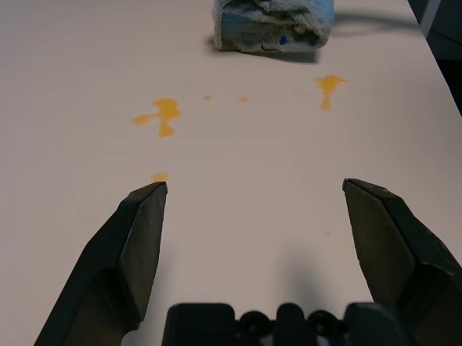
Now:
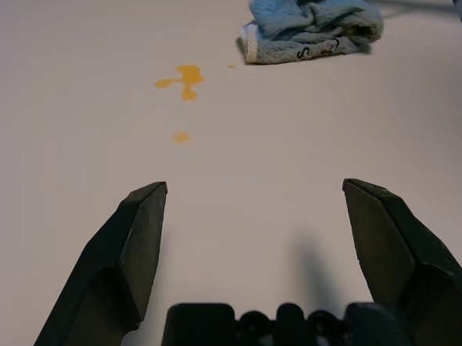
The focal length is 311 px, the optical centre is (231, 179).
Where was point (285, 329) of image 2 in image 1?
on the gripper
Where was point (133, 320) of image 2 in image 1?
on the gripper
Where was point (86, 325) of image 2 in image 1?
on the gripper
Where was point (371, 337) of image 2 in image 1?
on the gripper
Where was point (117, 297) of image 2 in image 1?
on the gripper
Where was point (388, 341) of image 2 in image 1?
on the gripper
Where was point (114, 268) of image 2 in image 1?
on the gripper
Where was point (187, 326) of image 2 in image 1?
on the gripper
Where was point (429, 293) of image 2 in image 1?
on the gripper
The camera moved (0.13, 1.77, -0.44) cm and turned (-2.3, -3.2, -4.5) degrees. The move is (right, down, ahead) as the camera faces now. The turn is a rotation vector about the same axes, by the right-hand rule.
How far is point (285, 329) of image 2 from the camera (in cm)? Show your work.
In image 1: it moves with the camera, so can't triangulate
Depth by eye ~ 6.2 cm
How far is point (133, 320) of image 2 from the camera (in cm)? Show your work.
In image 1: it moves with the camera, so can't triangulate
Depth by eye ~ 8.2 cm
